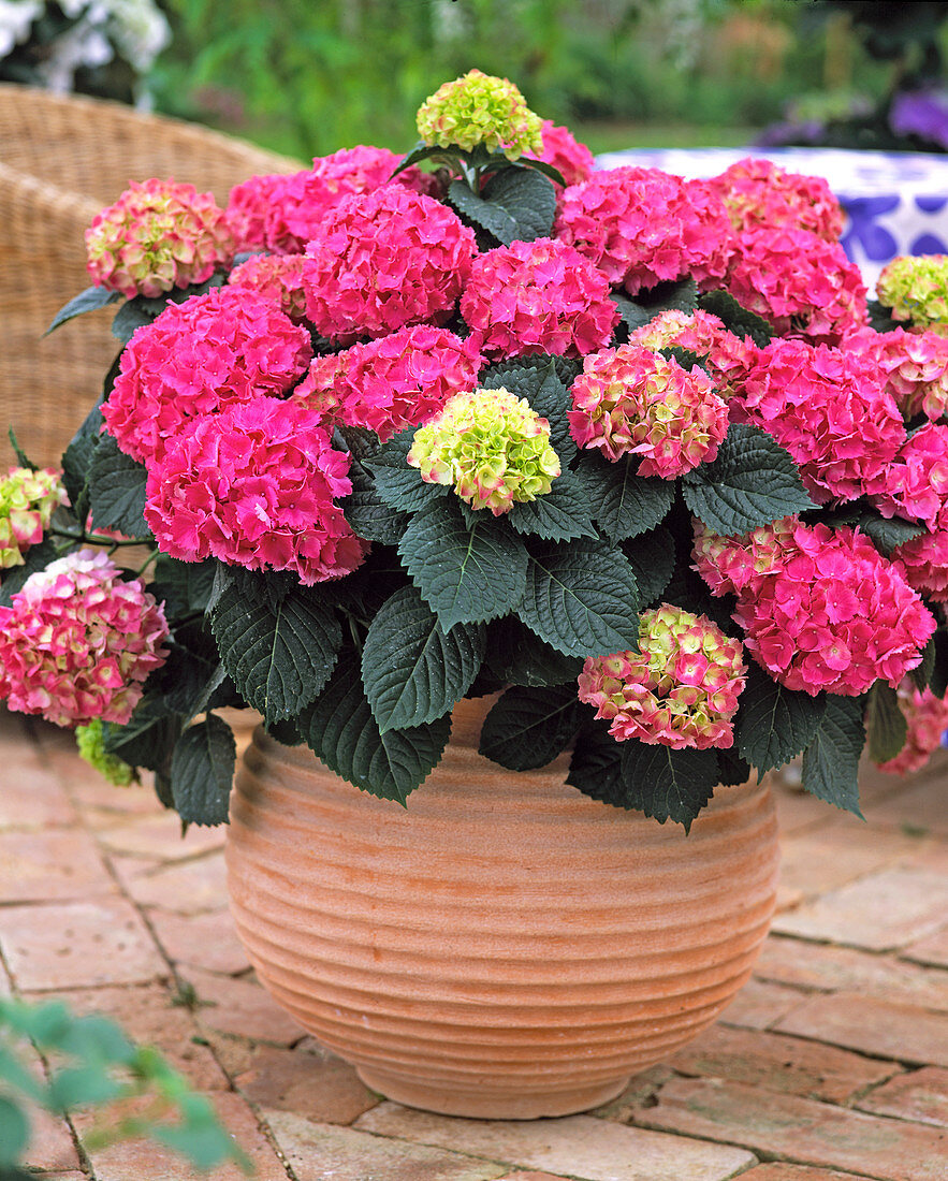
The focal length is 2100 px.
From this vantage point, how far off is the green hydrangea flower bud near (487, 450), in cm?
153cm
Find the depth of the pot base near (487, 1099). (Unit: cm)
187cm
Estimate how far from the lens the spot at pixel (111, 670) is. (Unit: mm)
1712mm
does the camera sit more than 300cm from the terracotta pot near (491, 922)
no
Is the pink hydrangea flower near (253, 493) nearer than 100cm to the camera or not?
no
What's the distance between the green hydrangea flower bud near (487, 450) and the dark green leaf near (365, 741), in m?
0.27m
